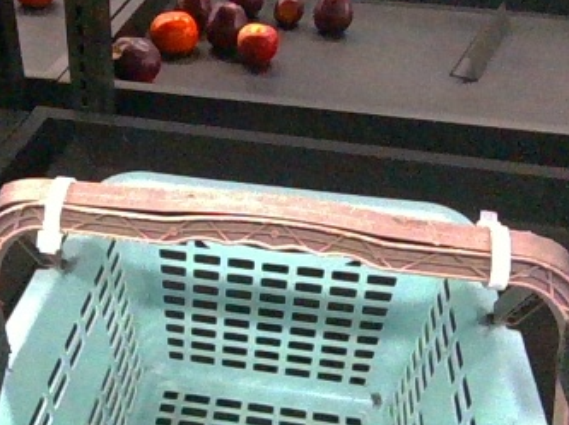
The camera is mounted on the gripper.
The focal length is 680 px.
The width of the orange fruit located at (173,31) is 8.9 cm.
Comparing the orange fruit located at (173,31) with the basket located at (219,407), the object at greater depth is the orange fruit.
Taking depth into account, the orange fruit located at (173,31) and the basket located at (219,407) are 81.9 cm apart.
